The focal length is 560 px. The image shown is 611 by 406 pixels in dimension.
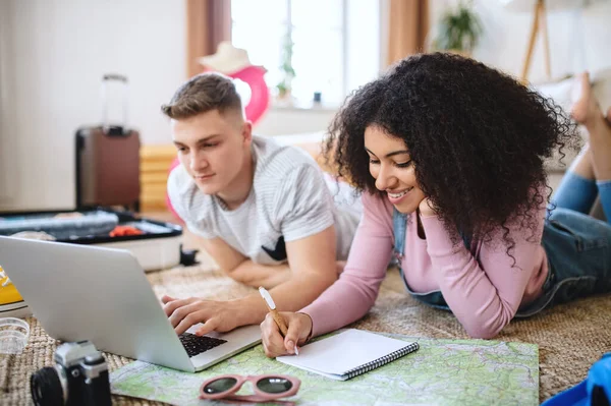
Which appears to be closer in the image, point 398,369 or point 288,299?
point 398,369

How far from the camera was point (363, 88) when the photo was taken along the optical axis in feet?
3.49

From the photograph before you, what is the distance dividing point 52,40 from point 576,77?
3.18 meters

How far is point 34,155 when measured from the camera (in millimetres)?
3682

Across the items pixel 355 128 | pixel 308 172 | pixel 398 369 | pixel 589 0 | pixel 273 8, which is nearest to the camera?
pixel 398 369

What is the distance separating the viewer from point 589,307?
1319 millimetres

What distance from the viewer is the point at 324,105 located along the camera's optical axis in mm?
4512

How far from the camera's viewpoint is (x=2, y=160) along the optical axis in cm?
357

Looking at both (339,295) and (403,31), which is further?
(403,31)

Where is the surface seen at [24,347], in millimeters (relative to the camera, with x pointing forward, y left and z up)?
(1013, 505, -260)

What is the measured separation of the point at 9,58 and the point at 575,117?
3318 millimetres

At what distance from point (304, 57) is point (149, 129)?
1395 mm

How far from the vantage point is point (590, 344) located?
1.06m

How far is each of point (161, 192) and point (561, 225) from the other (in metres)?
2.70

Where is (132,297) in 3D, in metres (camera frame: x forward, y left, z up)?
(0.75, 0.23, -0.13)

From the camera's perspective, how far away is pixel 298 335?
0.93m

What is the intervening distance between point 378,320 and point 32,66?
10.6ft

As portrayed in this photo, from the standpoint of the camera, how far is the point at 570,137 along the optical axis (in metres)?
1.04

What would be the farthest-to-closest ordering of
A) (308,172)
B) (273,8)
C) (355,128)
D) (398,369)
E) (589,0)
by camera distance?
(273,8) > (589,0) > (308,172) > (355,128) > (398,369)

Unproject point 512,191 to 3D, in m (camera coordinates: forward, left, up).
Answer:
(0.95, -0.35, 0.02)

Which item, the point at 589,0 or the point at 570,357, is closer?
the point at 570,357

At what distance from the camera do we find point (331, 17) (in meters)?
4.57

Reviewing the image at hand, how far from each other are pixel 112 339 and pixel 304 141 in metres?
1.68
